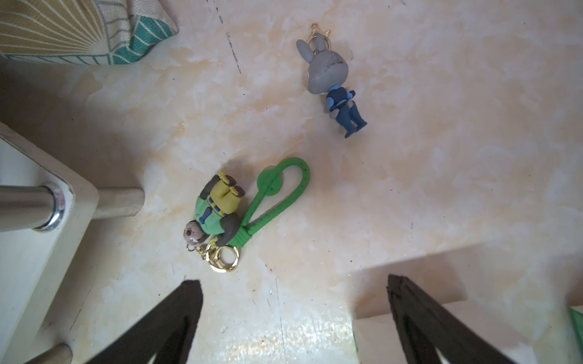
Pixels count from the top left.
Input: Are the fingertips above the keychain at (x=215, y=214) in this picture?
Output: no
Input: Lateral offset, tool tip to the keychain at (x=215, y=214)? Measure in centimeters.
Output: left: 6.6 cm
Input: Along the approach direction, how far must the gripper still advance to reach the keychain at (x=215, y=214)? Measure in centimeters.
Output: 7.5 cm
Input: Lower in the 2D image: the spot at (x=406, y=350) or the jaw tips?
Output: the spot at (x=406, y=350)
